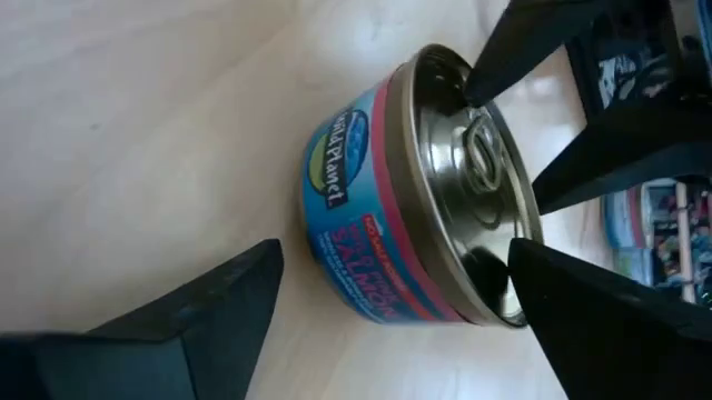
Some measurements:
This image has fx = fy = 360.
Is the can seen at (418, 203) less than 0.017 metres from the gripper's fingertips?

No.

